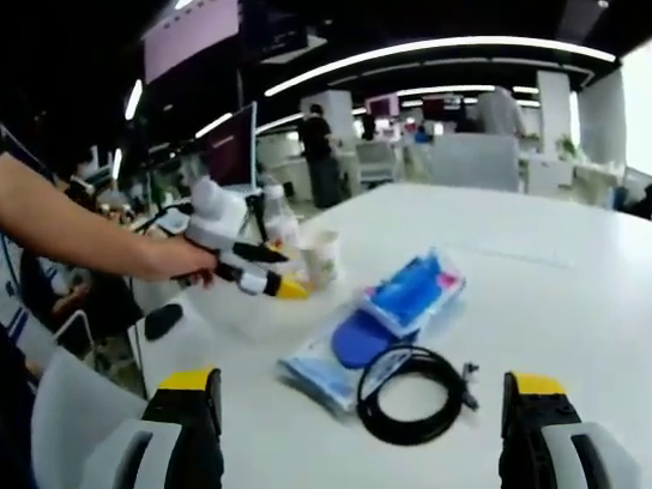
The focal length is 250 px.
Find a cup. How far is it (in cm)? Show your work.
Pixel: (320, 275)
Opposite edges: (318, 231), (324, 288)
Size in the image = sqrt((324 - 318)^2 + (288 - 231)^2) = 57 px
Physical size: about 10.4 cm
Distance from the camera = focal length * physical size / size in the image = 250 * 10.4 / 57 = 45.6 cm
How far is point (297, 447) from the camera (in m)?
0.189
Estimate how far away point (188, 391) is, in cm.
7.6
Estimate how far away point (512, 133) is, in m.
1.963
